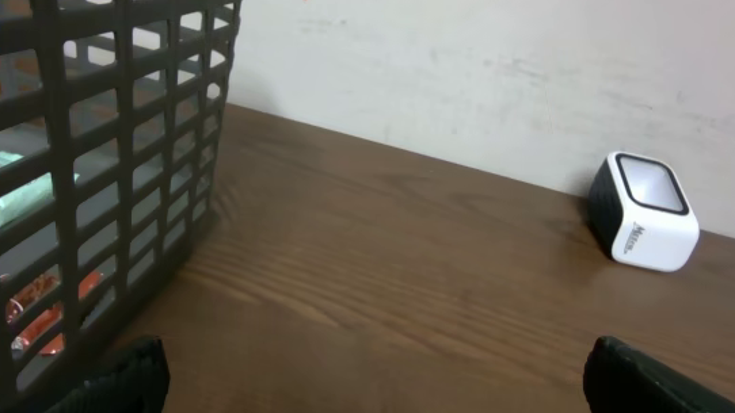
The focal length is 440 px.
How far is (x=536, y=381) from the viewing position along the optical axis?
0.314m

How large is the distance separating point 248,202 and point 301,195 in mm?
56

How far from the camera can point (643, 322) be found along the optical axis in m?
0.391

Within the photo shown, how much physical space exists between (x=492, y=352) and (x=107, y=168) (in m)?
0.278

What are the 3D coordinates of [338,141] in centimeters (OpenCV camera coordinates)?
(-3.9, -8.8, 59.4)

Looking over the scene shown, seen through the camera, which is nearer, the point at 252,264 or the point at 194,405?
the point at 194,405

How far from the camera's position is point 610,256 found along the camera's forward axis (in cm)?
47.5

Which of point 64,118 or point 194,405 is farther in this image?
point 194,405

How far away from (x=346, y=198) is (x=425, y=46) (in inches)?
8.82

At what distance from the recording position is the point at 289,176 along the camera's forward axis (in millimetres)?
488

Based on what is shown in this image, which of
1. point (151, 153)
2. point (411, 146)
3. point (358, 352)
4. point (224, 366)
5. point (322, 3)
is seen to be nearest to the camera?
point (151, 153)

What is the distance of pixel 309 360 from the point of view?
292 mm

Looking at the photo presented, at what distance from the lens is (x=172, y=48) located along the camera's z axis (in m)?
0.211

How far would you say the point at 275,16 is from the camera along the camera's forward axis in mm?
562

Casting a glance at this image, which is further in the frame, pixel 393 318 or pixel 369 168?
pixel 369 168

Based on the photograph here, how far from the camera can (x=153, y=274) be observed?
0.286m

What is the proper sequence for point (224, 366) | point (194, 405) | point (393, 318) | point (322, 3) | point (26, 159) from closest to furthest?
point (26, 159) → point (194, 405) → point (224, 366) → point (393, 318) → point (322, 3)

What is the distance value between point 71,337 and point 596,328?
378 mm

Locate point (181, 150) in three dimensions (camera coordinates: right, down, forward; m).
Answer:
(-0.113, -0.034, 0.268)

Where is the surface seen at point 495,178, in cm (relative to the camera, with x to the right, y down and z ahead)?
(17.4, -3.9, 59.3)

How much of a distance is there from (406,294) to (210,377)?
0.532 ft

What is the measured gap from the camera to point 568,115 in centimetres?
55.0

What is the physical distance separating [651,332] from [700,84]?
0.317m
